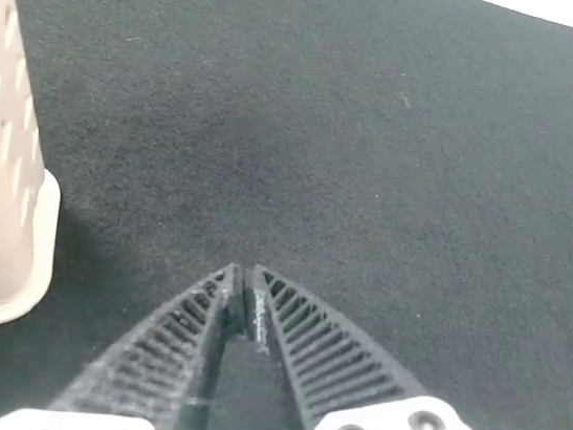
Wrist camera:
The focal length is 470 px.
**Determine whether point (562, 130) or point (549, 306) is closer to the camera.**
Of the two, point (562, 130) and point (549, 306), the one nearest the camera is point (549, 306).

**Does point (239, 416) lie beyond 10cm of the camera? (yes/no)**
yes

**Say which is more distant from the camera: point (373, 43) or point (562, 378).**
From the camera's viewpoint, the farther of point (373, 43) and point (562, 378) is point (373, 43).

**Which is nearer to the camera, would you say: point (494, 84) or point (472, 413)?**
Comparing how far point (494, 84) and point (472, 413) are from the camera, the nearer is point (472, 413).

